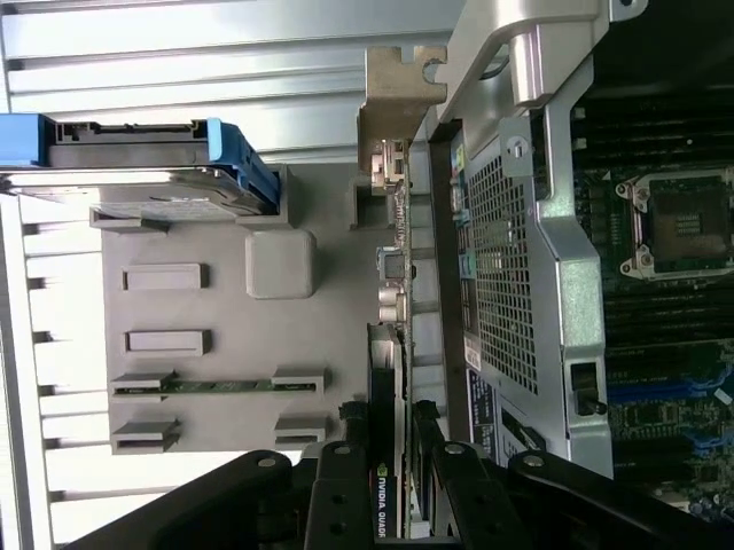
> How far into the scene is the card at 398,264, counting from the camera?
approximately 15.5 cm
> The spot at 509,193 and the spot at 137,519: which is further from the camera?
the spot at 509,193
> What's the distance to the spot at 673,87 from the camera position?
approximately 30.8 cm
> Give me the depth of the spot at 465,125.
approximately 27.7 cm
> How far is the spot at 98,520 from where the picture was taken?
approximately 33.7 cm
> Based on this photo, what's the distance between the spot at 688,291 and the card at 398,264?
approximately 27.4 cm
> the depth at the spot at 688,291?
approximately 31.9 cm
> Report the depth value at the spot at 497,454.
approximately 31.1 cm
